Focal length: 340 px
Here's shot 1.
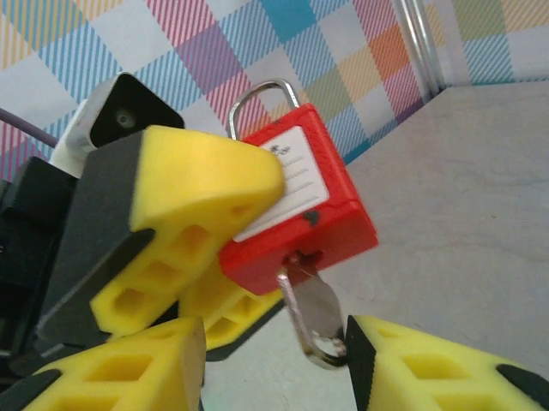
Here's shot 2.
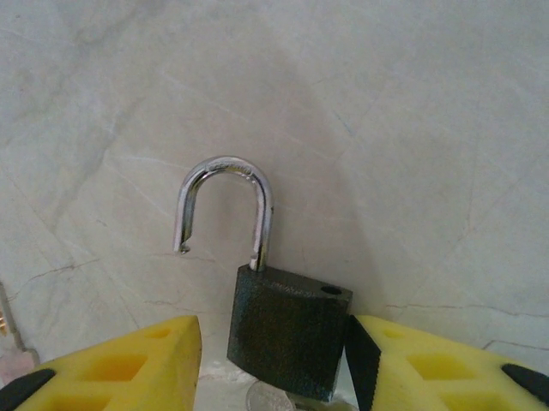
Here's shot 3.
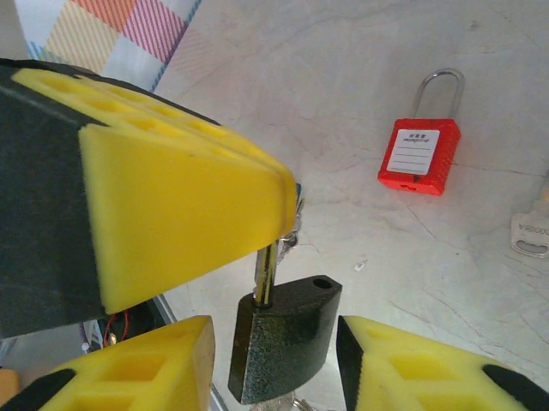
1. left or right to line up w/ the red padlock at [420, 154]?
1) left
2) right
2
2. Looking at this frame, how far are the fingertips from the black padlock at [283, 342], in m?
0.008 metres
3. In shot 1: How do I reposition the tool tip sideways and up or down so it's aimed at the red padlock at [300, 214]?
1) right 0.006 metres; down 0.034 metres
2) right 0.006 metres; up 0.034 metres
2
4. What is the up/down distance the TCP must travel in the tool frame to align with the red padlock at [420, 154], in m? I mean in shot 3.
Up 0.008 metres
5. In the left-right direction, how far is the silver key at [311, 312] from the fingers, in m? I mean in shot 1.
Right 0.008 metres
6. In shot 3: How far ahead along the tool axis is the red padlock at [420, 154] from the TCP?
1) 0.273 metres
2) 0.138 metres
2
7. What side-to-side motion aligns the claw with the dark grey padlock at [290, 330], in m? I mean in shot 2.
Right 0.004 metres
